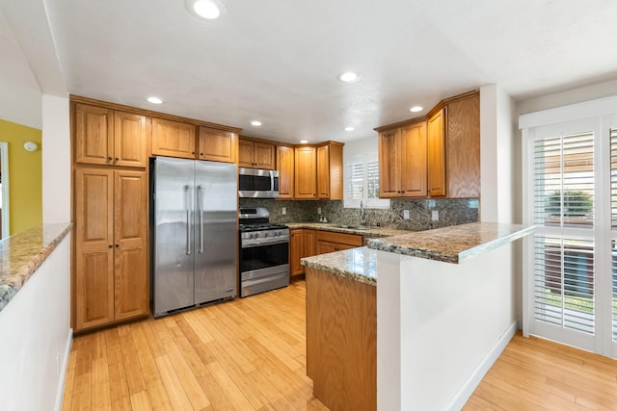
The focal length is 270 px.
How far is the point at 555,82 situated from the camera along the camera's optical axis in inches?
89.7

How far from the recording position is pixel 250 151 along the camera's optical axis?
13.6ft

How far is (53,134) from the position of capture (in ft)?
8.01

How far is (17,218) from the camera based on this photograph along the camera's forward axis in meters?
3.84

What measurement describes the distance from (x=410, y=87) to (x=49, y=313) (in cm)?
301

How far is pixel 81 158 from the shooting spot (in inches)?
102

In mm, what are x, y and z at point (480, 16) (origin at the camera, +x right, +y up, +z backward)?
(952, 1045, -1472)

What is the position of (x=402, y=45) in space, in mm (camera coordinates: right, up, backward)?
(613, 1044, -1735)

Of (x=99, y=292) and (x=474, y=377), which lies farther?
(x=99, y=292)

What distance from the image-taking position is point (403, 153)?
340 cm

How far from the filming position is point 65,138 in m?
2.49

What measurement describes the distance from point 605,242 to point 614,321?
2.14 feet

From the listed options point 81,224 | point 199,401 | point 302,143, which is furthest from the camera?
point 302,143

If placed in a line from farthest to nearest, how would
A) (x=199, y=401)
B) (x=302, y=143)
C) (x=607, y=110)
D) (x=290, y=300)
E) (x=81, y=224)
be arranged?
(x=302, y=143), (x=290, y=300), (x=81, y=224), (x=607, y=110), (x=199, y=401)

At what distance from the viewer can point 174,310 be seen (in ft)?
10.1

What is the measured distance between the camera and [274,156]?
14.7 feet

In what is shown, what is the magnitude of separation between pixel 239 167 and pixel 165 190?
120 cm

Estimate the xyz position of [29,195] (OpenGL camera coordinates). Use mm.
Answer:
(-4106, 142, -3914)

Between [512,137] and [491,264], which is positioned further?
[512,137]

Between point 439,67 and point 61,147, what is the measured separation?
3.37m

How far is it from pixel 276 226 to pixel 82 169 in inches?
91.6

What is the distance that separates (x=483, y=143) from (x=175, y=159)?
3.16 meters

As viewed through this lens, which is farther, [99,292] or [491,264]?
[99,292]
